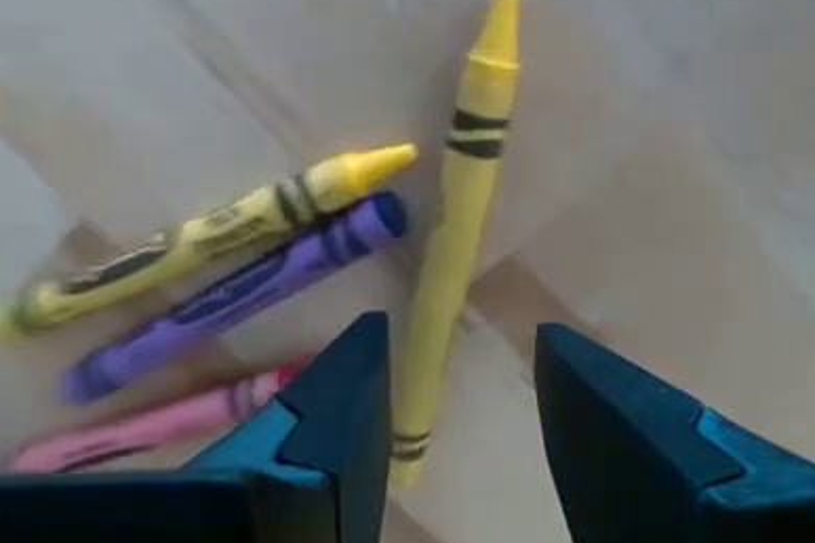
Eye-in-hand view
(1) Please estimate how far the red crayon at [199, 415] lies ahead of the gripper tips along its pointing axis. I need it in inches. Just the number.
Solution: 0.6
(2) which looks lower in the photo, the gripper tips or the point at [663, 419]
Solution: The point at [663, 419]
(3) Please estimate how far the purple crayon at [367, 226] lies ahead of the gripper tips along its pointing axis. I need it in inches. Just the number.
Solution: 0.3
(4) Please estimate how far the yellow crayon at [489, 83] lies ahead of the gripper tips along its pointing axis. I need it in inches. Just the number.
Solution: 0.3
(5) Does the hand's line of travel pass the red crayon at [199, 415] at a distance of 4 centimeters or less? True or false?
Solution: False
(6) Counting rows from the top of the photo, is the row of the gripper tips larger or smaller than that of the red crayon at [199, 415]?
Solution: Smaller
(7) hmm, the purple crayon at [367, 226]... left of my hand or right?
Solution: left
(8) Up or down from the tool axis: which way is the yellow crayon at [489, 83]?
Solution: up
